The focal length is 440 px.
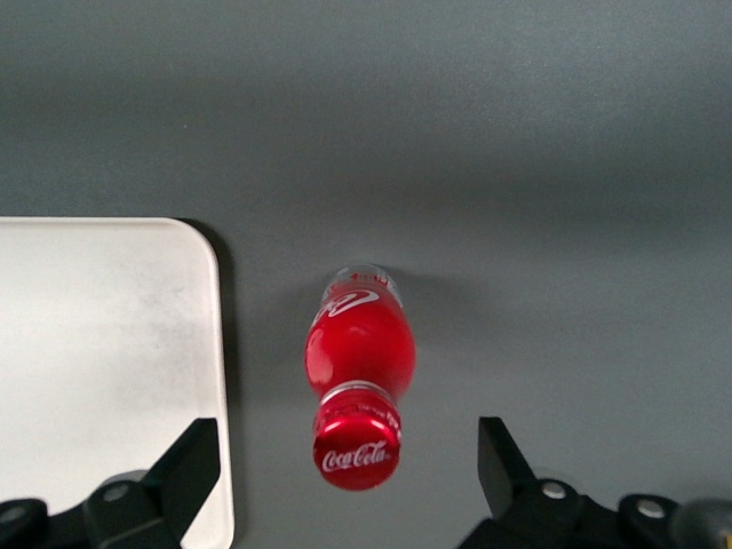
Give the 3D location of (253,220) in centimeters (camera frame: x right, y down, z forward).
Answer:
(-7.7, -3.6, 28.7)

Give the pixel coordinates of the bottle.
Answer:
[358, 376]

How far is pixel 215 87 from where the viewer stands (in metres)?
0.271

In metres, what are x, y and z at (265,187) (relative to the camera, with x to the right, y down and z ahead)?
(-0.068, -0.057, 0.284)

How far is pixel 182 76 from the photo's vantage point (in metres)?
0.268

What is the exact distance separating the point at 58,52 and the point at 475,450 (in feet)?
1.250

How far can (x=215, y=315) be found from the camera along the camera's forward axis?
11.61 inches

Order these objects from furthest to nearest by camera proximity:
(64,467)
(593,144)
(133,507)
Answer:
1. (64,467)
2. (593,144)
3. (133,507)

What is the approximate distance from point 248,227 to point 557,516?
0.247m

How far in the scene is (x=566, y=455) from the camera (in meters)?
0.333

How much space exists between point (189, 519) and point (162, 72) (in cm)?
25.4

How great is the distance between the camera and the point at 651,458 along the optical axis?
337 mm

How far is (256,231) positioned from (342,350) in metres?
0.145

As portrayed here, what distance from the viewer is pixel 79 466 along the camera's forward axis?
316mm

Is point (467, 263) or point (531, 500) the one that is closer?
point (531, 500)

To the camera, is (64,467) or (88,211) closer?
(88,211)

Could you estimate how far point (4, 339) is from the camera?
11.63 inches

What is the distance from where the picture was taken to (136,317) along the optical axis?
0.296 meters
